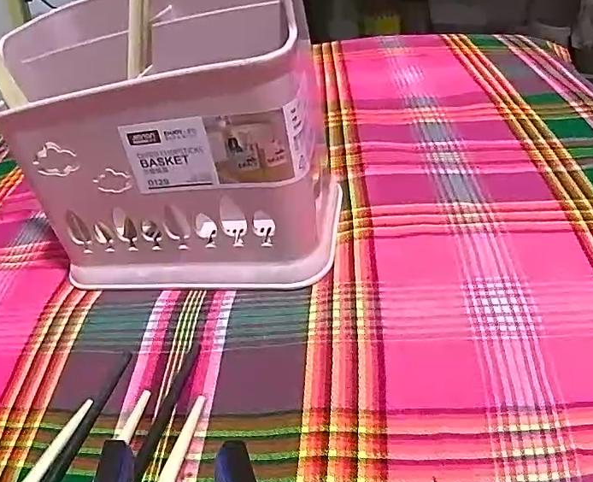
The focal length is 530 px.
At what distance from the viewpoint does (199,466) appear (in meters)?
0.17

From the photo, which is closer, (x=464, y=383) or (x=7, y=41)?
(x=464, y=383)

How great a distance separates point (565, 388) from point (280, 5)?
0.629 feet

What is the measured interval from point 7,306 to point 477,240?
0.26 metres

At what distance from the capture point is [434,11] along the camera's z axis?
4.378 ft

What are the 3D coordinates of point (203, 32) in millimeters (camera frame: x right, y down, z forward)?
(-37, -96, 224)

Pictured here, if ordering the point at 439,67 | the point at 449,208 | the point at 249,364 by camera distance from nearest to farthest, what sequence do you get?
the point at 249,364 → the point at 449,208 → the point at 439,67

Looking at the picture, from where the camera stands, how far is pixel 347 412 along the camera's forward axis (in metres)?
0.19

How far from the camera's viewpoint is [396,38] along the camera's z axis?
1.798ft

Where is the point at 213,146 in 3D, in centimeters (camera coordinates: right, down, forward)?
(-3.3, -3.9, 21.1)

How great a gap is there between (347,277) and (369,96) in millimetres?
224

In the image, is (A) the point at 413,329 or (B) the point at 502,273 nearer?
(A) the point at 413,329

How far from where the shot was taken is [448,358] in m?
0.20

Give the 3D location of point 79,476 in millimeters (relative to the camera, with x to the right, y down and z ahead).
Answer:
(-81, 90, 174)

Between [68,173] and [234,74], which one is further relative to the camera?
[68,173]

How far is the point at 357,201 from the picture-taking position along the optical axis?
0.30 meters

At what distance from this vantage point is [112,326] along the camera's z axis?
240 mm

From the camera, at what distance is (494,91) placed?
0.41 m

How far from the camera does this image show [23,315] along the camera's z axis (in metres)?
0.26

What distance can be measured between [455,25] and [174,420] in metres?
1.43

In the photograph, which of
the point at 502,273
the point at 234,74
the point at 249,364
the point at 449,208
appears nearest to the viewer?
the point at 234,74

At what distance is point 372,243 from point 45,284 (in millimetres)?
185

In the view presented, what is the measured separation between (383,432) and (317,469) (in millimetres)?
27
